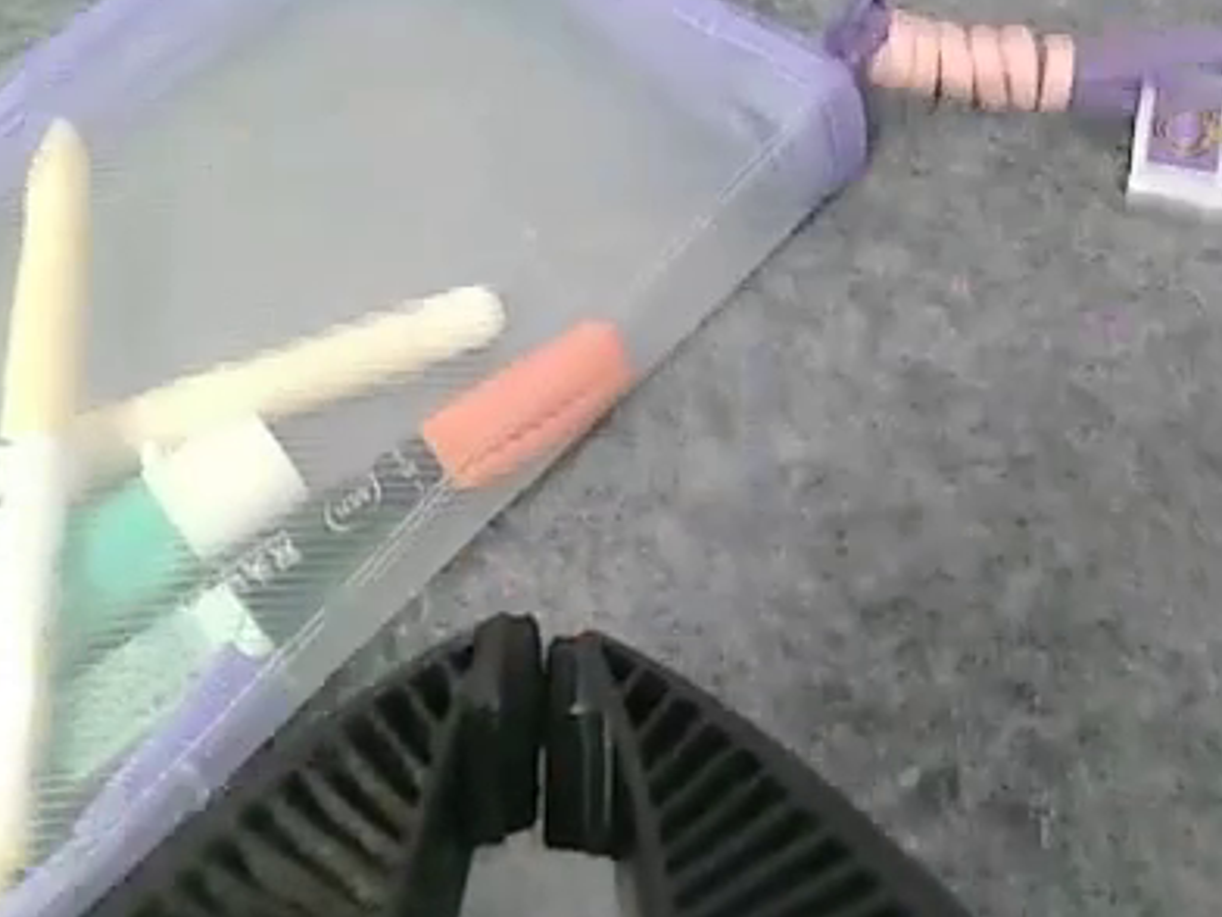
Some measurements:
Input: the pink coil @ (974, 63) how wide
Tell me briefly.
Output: Approximately 0.016 m.
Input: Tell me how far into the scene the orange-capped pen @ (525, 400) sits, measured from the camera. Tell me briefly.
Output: Roughly 0.249 m from the viewpoint.
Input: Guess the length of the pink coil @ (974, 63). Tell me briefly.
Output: Approximately 0.042 m.
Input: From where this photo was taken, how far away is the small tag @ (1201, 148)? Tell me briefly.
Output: The camera is 0.295 m from the small tag @ (1201, 148).
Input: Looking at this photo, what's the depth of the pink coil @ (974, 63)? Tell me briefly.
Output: Looks like 0.297 m.
